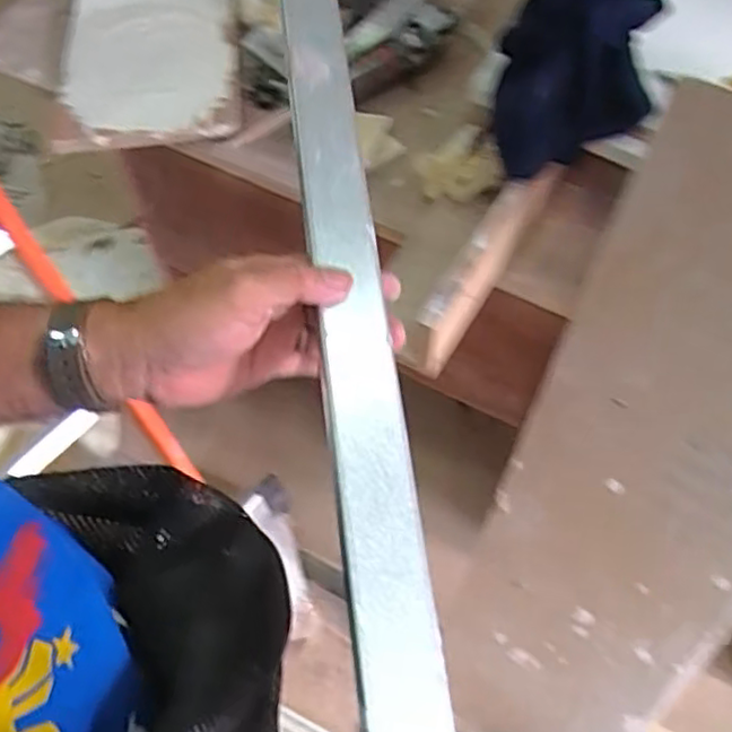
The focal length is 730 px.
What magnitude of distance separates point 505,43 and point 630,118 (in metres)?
0.167

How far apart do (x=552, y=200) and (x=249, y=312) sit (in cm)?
66.2

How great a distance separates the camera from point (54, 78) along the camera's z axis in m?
1.059

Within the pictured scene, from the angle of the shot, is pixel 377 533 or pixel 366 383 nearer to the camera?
pixel 377 533

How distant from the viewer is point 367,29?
3.607 feet

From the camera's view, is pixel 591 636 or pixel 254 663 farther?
pixel 591 636

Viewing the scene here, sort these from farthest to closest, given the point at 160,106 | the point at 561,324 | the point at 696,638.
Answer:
the point at 160,106
the point at 696,638
the point at 561,324

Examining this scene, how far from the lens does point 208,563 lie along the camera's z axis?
40.5cm

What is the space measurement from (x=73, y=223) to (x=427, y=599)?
163.9 centimetres

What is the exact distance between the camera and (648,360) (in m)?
0.798

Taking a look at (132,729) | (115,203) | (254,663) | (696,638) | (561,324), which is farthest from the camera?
(115,203)

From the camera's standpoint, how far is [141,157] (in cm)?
105.8

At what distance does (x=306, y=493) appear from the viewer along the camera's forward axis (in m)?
1.507

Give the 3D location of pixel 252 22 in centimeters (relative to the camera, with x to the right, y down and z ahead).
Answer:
(-16.6, -50.6, 108.6)

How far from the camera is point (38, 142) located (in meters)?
2.147

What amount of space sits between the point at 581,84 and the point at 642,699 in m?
0.836

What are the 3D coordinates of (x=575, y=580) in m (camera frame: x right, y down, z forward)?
(0.287, 0.293, 0.995)

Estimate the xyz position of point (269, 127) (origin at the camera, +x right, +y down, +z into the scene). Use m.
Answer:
(-0.127, -0.317, 0.979)

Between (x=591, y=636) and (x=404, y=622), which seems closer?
(x=404, y=622)

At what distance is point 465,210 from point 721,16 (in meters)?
0.631

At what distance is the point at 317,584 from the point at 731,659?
76.4cm

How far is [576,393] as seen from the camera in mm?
863

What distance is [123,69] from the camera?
110.5 centimetres
